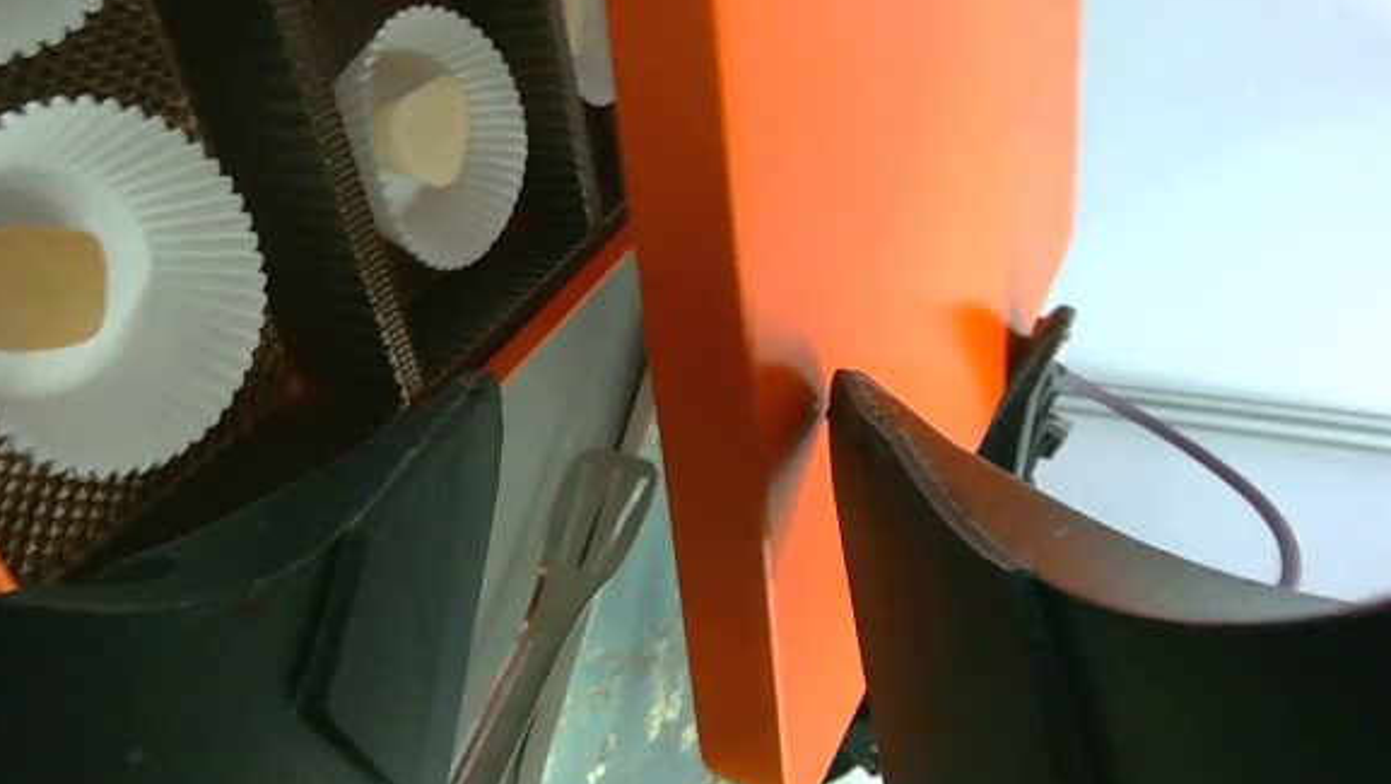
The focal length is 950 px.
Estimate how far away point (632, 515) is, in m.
0.432
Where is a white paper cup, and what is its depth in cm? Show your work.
Location: (109, 404)
Edge pixels: (43, 461), (144, 114)
Apparent size = √((144 − 43)² + (461 − 114)²) = 361 px
Actual size ≈ 7.1 cm
Distance from the camera = focal length × actual size / apparent size = 950 × 7.1 / 361 = 18.7 cm
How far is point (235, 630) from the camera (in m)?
0.060
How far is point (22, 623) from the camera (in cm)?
4.3
